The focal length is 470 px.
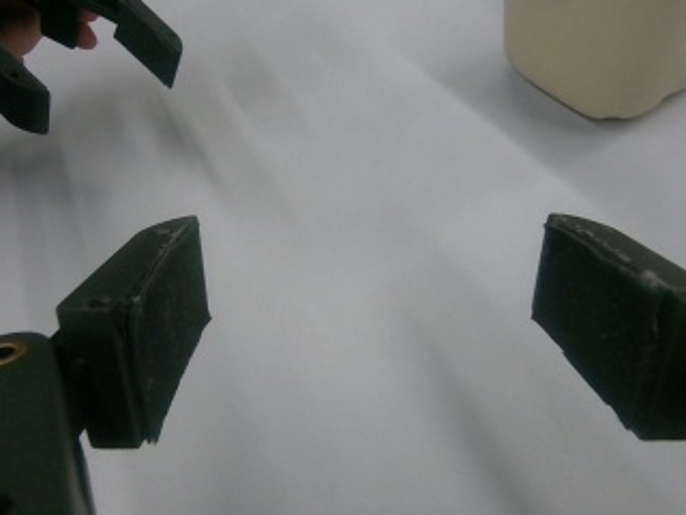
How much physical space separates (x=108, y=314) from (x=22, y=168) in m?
0.320

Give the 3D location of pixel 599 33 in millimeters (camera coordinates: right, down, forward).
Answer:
(97, -85, 177)

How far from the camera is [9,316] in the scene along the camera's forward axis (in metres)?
0.244

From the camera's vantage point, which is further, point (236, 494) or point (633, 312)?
point (236, 494)

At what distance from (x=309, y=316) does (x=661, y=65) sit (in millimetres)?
170

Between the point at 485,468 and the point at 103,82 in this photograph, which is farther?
the point at 103,82

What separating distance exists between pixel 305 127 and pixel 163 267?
0.198 metres

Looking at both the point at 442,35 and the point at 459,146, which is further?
the point at 442,35

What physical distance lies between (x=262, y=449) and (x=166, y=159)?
185 mm

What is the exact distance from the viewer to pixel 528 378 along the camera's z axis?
0.533ft

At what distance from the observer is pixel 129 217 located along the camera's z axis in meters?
0.261

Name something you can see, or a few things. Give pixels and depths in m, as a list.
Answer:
- cup (624,50): 0.174 m

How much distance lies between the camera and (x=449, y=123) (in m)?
0.237

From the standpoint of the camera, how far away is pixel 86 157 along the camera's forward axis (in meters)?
0.303

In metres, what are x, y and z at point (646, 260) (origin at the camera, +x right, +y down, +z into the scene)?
(0.051, 0.001, 0.079)

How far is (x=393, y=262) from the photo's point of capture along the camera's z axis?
0.661ft

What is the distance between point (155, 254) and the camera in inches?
3.20

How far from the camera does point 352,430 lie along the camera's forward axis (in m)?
0.168
